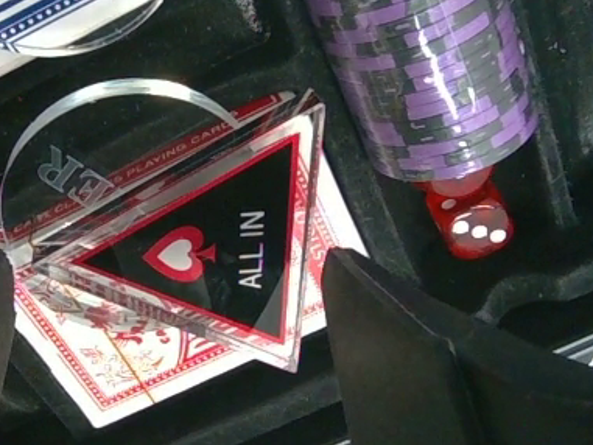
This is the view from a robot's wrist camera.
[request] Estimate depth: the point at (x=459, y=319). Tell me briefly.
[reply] Approximately 0.105m.
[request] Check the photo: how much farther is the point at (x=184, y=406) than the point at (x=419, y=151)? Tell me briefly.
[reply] Roughly 0.038m farther from the camera.
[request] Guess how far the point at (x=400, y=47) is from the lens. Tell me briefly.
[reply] Depth: 0.138m.
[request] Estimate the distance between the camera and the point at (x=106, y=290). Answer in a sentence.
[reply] I'd say 0.154m.
